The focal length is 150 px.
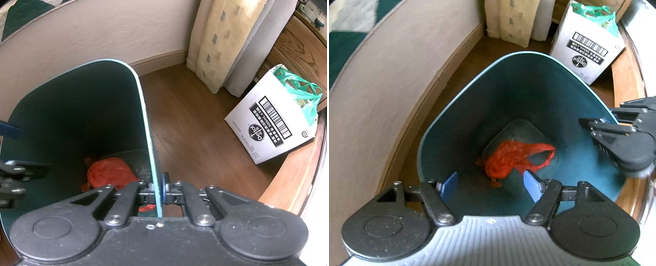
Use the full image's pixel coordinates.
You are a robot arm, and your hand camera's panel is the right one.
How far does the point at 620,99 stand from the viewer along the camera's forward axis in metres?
0.36

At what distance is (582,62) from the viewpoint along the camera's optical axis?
17.94 inches

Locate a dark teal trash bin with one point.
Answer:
(533, 82)

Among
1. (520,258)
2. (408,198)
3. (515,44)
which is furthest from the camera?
(515,44)

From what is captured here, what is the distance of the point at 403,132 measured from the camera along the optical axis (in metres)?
0.37

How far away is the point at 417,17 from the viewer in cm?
21.0

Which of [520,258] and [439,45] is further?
[439,45]

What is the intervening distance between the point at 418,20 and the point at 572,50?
1.611ft

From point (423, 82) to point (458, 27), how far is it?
0.20 meters

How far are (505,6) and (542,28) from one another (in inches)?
8.44

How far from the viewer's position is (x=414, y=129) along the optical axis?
1.373ft

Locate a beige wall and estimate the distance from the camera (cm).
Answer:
(380, 92), 23.3 cm

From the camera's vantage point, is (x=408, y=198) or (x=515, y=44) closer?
(x=408, y=198)

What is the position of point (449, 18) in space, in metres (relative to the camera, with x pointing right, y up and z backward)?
(-0.117, 0.314, -0.304)

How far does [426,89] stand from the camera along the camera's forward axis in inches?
15.63

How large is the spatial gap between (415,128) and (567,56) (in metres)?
0.58

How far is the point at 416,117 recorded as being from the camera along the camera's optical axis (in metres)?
0.41

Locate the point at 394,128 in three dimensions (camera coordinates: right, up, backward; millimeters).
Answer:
(-249, 22, -328)

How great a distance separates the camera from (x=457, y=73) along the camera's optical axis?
52.4cm

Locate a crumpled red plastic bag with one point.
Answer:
(512, 157)
